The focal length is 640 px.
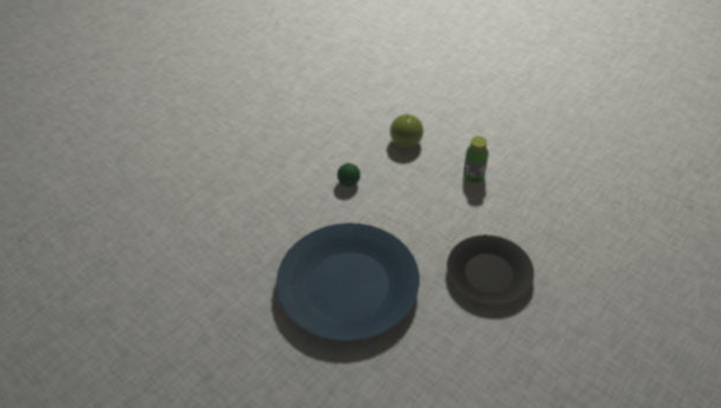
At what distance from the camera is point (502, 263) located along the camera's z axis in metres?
1.102

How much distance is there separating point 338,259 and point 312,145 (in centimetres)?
30.3

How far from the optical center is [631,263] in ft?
3.610

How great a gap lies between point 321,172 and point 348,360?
414mm

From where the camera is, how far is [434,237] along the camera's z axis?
114.9 cm

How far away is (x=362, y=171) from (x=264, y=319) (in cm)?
37.3

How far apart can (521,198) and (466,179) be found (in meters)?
0.110

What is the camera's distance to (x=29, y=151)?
1327 mm

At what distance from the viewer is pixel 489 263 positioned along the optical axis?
1.102m

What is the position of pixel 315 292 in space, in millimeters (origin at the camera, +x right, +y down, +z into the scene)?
(-74, 148, 1070)

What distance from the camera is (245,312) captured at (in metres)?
1.052

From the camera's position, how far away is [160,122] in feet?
4.529

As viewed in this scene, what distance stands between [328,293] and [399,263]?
131 millimetres

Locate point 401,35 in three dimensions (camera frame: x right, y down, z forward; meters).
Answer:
(0.101, -0.415, 1.580)

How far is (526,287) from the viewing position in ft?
3.448

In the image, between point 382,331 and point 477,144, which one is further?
point 477,144

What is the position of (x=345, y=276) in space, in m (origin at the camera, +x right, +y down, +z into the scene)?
(-0.026, 0.123, 1.091)

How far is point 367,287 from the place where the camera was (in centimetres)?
107.4

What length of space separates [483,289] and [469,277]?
32 millimetres
